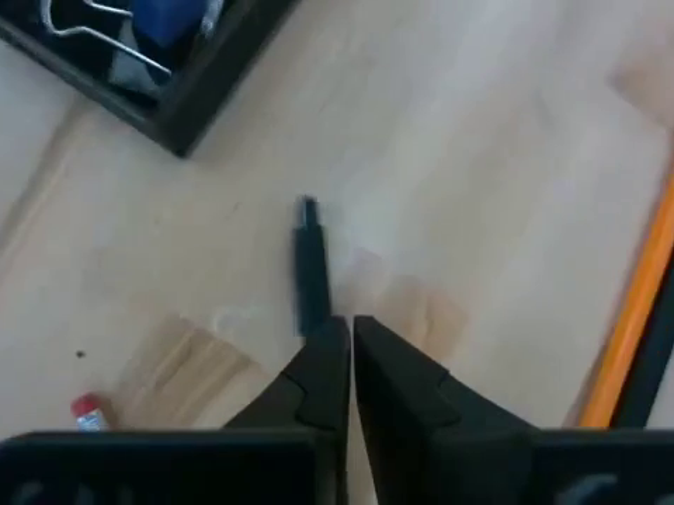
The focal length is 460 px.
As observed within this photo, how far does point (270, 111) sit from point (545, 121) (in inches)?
3.74

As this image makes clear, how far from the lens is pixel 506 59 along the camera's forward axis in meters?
0.162

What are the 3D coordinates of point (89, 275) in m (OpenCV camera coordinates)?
(-0.079, 0.007, 0.140)

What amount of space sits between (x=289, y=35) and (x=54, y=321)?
0.122 metres

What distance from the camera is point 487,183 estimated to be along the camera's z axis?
0.158 metres

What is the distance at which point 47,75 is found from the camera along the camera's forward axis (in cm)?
14.3

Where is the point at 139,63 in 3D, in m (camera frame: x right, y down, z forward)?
(-0.059, -0.056, 0.132)

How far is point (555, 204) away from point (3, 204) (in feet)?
0.599

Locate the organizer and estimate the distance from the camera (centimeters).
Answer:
(159, 70), 13.3 centimeters

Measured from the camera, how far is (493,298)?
0.155 metres

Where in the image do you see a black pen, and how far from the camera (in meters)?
(309,282), 0.144 meters

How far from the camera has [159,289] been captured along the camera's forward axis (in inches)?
5.62

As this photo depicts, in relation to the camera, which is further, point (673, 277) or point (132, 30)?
point (673, 277)

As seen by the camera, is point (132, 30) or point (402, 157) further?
point (402, 157)

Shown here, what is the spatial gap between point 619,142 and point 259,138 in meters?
0.125

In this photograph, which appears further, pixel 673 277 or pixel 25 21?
pixel 673 277

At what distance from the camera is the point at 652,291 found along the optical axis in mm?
157

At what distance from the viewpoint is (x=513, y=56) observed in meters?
0.162

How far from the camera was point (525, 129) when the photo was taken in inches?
6.32
